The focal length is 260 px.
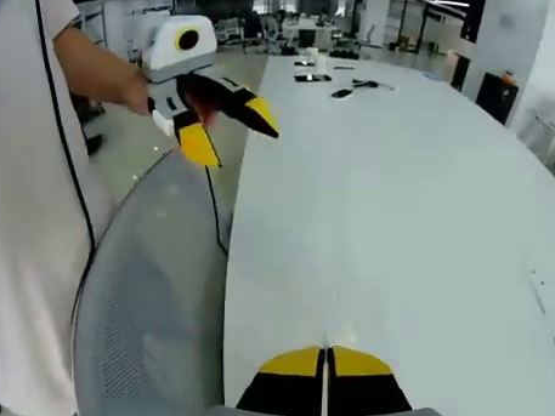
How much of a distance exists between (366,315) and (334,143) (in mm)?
451

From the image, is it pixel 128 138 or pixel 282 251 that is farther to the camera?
pixel 128 138

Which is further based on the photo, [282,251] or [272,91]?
[272,91]

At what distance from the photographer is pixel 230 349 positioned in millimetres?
296

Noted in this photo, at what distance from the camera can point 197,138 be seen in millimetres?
216

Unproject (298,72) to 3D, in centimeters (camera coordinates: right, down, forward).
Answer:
(7.9, -69.3, 117.3)

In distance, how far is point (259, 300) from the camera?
347 mm

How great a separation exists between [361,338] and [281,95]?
0.866 metres

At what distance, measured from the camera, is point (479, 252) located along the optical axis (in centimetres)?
37.2

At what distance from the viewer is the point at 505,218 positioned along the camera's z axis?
43.0 cm

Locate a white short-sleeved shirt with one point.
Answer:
(0, 216)

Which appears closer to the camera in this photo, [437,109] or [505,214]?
[505,214]

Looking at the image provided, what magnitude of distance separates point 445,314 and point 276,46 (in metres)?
5.957

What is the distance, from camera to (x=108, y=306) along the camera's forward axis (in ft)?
0.731

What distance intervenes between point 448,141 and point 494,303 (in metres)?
0.574

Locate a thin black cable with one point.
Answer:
(68, 157)

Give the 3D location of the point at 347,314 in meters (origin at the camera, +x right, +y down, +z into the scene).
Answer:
(0.094, 0.148, 0.322)

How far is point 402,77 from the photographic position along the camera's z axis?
1232mm

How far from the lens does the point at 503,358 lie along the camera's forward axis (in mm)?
224
